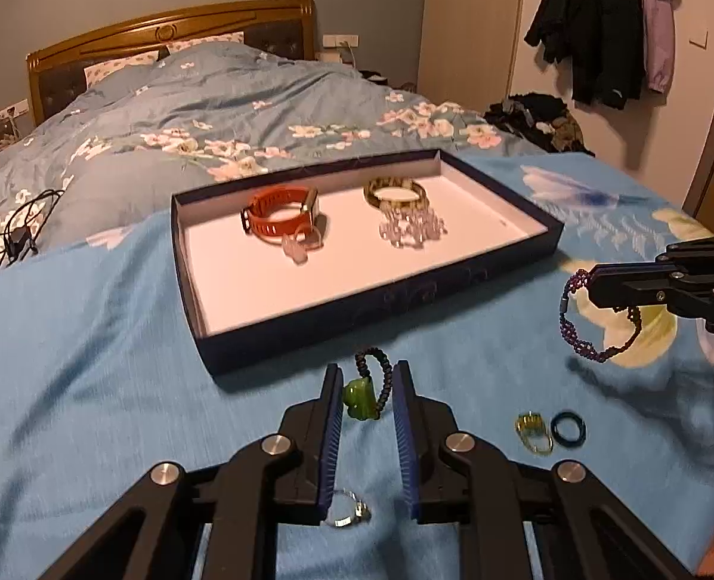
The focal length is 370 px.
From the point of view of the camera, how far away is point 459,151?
77.4 cm

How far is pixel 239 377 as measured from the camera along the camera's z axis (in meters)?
0.19

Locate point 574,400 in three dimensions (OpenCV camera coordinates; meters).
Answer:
(0.129, 0.067, 0.184)

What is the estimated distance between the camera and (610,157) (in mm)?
1356

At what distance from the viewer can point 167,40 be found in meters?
1.52

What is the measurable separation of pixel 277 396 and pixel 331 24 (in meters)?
2.52

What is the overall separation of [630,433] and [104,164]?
29.39 inches

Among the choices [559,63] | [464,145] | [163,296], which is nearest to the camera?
[163,296]

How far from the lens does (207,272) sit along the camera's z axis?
259 millimetres

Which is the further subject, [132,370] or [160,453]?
[132,370]

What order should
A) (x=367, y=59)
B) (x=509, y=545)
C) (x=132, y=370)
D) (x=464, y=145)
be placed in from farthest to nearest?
(x=367, y=59) > (x=464, y=145) > (x=132, y=370) > (x=509, y=545)

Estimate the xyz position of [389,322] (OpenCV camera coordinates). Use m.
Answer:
(0.020, 0.020, 0.231)

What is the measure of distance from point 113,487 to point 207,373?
0.284ft

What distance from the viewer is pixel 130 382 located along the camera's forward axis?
0.18 m

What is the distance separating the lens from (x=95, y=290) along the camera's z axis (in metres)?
0.23

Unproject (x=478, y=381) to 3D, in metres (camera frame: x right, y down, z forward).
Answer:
(0.069, 0.053, 0.198)

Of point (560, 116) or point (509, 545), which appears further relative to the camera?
point (560, 116)

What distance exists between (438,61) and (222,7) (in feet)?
4.93

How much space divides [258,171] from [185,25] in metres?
1.76

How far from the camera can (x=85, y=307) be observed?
0.22 metres

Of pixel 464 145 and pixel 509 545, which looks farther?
pixel 464 145

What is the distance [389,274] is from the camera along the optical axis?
0.876 ft

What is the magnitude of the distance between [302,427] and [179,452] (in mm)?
105
